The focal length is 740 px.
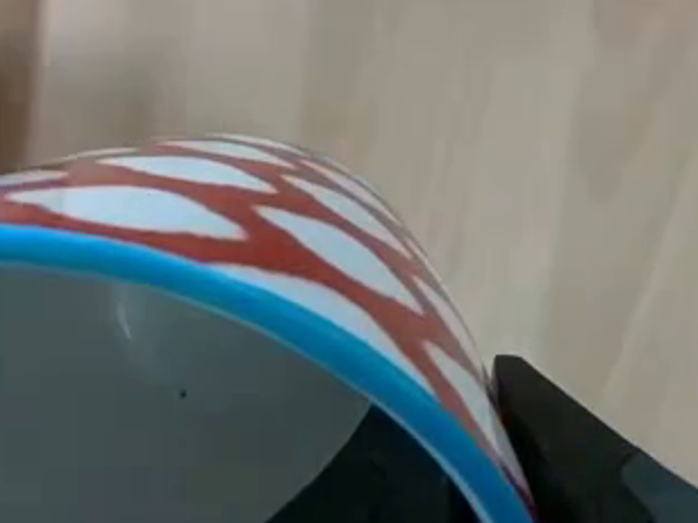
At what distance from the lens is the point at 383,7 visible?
0.845 feet

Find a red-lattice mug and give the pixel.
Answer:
(133, 371)

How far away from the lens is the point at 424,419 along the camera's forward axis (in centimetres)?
6.3

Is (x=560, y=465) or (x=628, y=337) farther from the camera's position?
(x=628, y=337)

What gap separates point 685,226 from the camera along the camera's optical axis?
0.275 meters

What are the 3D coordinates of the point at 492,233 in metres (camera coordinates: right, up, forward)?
(0.053, 0.010, 0.267)

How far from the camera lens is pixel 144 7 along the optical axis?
0.838 ft

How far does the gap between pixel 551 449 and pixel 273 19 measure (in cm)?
21.6

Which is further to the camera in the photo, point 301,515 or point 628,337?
point 628,337

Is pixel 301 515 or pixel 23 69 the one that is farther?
pixel 23 69

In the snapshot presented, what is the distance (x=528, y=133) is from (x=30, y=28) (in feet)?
0.573

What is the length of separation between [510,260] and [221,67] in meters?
0.123

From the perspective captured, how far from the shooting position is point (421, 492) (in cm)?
6.5

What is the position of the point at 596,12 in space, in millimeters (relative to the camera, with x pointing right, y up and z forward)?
(91, 91, 263)

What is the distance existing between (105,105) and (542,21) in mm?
156

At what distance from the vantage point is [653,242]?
10.80 inches

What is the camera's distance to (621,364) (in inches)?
10.89

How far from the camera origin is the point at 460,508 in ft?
0.211
